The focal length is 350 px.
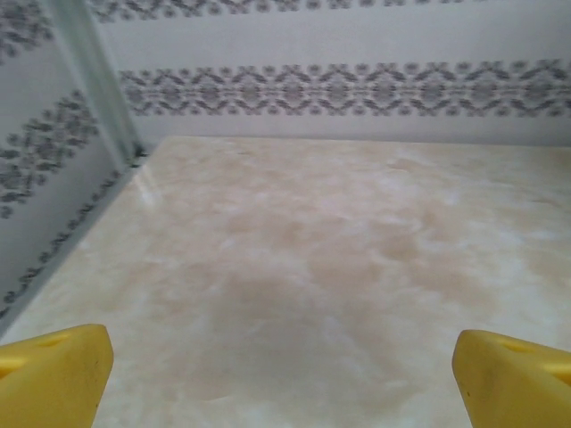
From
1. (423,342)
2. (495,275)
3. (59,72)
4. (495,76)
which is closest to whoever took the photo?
(423,342)

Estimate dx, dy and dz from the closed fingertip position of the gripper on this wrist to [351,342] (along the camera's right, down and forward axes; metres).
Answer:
(0.057, 0.067, 0.189)

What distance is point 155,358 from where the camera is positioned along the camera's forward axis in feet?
0.944

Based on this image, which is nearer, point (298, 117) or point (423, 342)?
point (423, 342)

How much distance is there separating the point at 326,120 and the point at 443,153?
162 millimetres

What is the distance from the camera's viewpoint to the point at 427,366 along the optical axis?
0.865 feet

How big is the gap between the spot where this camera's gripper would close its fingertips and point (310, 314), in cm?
21.9

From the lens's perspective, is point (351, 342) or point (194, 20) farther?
point (194, 20)

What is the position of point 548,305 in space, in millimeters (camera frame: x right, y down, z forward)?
(224, 74, 290)

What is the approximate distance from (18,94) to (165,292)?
0.289 m

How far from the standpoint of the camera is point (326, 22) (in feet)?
1.353

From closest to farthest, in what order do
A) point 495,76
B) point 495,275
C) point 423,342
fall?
point 423,342 → point 495,275 → point 495,76

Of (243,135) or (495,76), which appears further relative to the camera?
(243,135)

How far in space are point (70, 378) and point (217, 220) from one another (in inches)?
12.98

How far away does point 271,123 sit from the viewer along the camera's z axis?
515mm

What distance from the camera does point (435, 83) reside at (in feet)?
1.430

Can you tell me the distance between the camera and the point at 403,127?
1.582 ft

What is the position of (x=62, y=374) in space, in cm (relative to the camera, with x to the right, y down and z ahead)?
(-4.7, 3.4, 7.5)

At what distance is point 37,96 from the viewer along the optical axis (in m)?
0.419

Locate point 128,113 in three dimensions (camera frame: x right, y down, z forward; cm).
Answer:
(-23.3, -16.0, 54.1)

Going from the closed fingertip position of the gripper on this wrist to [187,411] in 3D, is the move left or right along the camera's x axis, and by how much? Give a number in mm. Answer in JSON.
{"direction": "left", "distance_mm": 68}

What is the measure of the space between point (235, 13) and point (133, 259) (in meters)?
0.314

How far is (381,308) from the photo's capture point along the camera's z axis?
0.303 metres

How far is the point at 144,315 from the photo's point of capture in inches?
12.59

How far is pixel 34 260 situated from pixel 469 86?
1.900ft

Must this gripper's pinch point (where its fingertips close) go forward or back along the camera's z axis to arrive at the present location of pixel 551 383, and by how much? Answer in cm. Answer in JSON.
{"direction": "back", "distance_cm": 3.0}

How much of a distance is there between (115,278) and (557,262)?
0.425 metres
